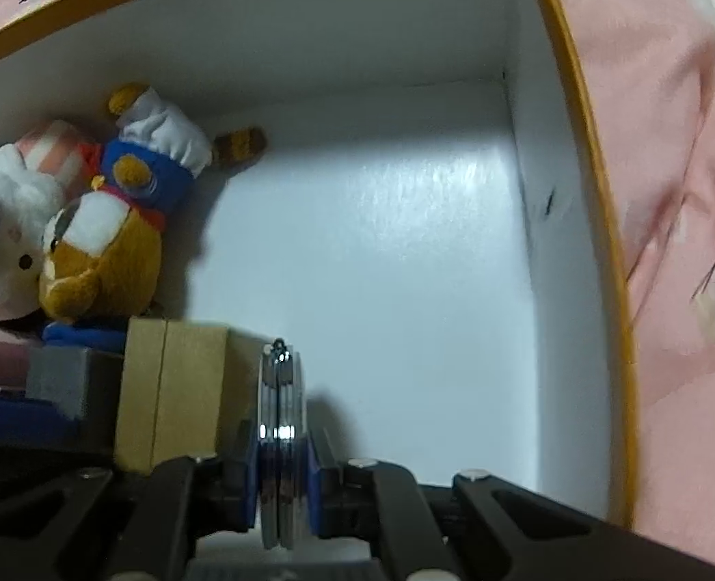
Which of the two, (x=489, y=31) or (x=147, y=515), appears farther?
(x=489, y=31)

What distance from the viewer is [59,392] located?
0.548 ft

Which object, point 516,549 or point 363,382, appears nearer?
point 516,549

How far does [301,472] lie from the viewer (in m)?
0.128

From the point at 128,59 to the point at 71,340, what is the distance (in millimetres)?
132

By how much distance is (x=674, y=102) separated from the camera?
19.3 centimetres

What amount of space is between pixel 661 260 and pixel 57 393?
0.249m

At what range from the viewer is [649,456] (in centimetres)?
16.6

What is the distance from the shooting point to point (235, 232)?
0.792 feet

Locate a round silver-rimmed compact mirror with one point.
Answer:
[282,424]

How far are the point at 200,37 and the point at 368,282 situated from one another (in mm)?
132

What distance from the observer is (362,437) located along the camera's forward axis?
0.695 ft

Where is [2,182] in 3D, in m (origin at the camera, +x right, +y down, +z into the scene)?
(-0.168, -0.055, 0.200)

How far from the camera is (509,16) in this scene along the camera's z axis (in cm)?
18.2

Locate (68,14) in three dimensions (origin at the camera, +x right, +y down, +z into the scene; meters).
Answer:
(-0.114, -0.117, 0.164)

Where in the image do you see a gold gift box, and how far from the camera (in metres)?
(169,389), 0.172 metres

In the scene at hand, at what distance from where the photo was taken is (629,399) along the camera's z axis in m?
0.098

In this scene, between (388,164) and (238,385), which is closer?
(238,385)

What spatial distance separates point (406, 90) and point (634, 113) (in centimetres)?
11.2
